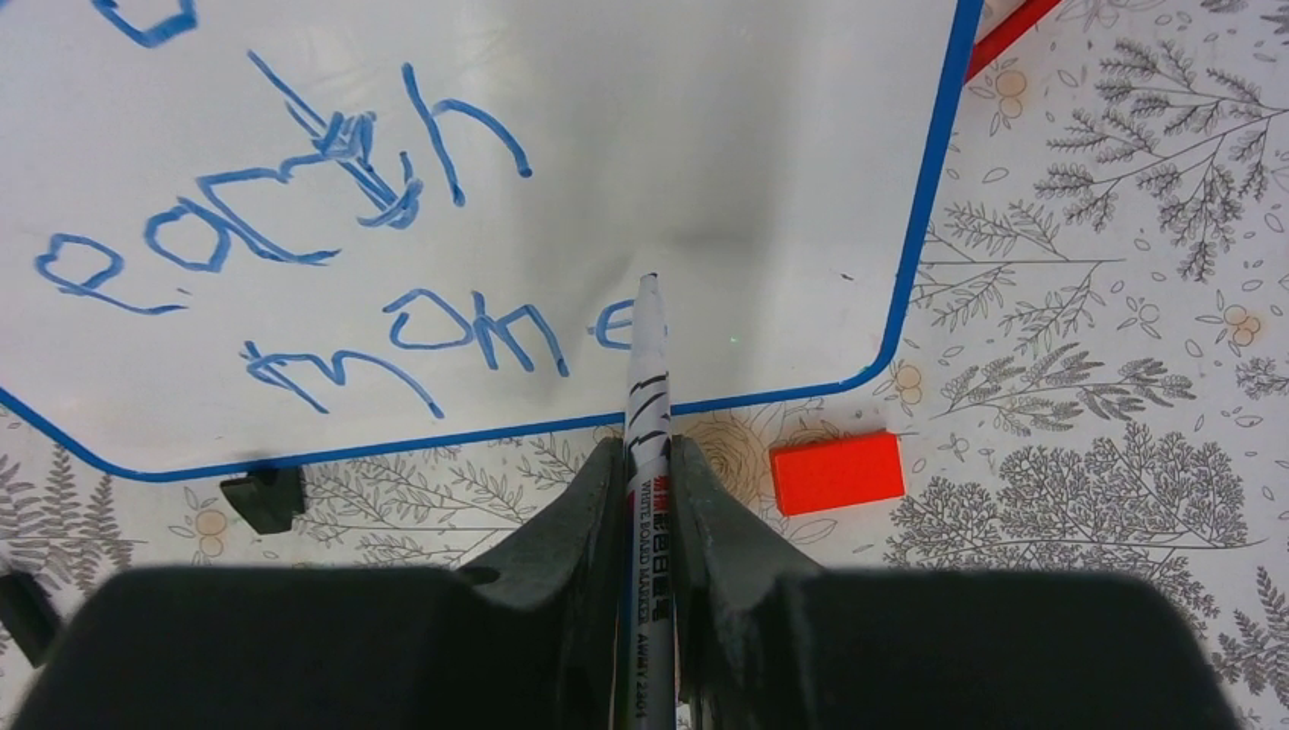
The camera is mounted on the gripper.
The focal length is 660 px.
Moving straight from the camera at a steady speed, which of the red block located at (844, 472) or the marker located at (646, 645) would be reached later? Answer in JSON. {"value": "the red block"}
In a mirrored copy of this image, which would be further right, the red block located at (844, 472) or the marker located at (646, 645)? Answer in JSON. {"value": "the marker"}
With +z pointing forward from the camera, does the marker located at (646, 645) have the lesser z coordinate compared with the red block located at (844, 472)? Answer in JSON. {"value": "yes"}
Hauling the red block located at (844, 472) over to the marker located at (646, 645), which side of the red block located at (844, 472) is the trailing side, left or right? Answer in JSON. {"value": "right"}
